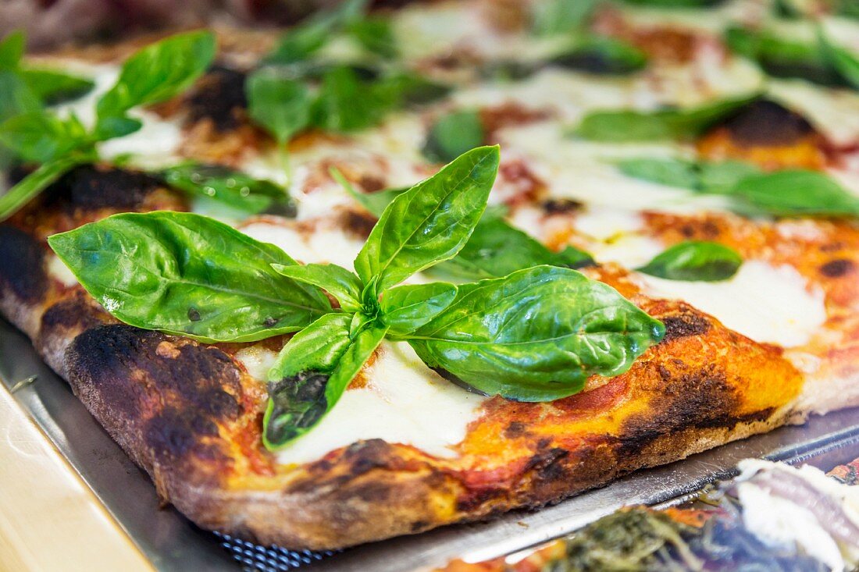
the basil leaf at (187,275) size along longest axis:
2.2 inches
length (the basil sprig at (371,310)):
4.7 inches
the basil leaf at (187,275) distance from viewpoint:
10.9 inches
